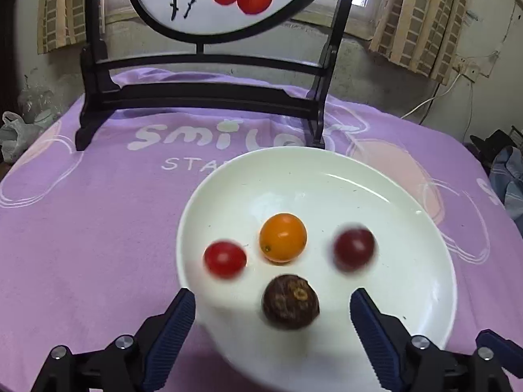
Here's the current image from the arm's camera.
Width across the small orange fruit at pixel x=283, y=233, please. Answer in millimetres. 37 mm
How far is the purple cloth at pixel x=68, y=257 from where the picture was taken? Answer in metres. 0.173 m
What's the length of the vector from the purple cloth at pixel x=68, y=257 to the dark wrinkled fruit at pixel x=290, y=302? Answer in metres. 0.204 m
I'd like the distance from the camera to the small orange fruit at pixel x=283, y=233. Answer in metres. 0.188 m
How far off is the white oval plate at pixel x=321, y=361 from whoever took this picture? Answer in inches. 6.3 in
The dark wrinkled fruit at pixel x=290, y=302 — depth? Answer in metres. 0.162 m
